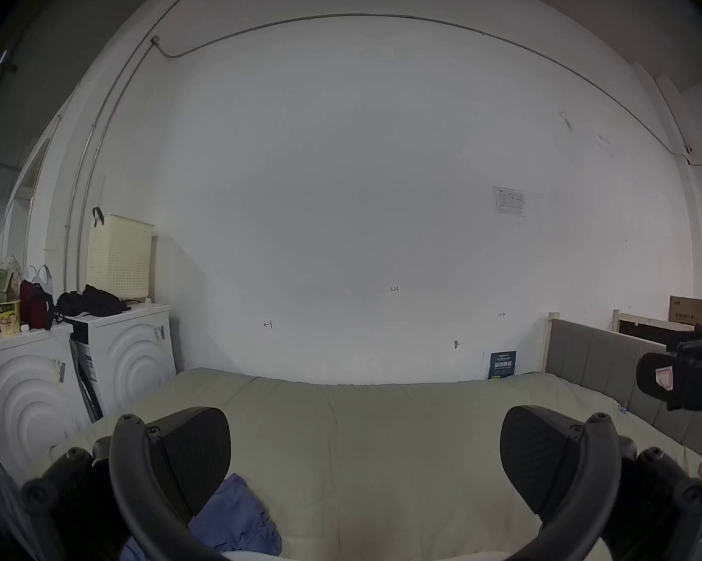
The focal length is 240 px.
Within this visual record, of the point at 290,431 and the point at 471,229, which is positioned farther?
the point at 471,229

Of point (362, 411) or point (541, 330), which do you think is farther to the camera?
point (541, 330)

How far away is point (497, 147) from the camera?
1132 mm

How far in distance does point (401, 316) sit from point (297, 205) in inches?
30.55

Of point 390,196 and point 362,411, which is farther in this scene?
point 390,196

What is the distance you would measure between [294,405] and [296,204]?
3.116 feet

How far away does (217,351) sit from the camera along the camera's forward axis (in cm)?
120.9

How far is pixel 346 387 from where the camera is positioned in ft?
3.488

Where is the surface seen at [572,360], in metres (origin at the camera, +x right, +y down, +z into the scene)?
(1.088, 0.387, 0.804)

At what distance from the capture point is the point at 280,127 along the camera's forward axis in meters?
1.197

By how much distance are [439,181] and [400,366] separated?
3.246 feet

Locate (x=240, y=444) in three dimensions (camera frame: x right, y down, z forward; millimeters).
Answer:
(-347, 490, 571)

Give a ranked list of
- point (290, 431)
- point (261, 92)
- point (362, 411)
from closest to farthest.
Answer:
point (290, 431) → point (362, 411) → point (261, 92)

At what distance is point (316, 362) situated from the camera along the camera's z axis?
1.172 meters

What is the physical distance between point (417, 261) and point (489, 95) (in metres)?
1.312

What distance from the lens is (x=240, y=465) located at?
1.583 feet

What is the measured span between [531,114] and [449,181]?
978 mm

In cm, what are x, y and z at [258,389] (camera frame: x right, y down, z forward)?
(-42.5, 48.6, 97.1)

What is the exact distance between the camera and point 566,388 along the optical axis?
72.9 centimetres

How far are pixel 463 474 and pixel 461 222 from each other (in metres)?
1.117

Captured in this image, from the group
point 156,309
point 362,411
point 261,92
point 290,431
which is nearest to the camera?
point 290,431

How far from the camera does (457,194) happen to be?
1148 mm

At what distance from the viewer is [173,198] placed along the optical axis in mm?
1237
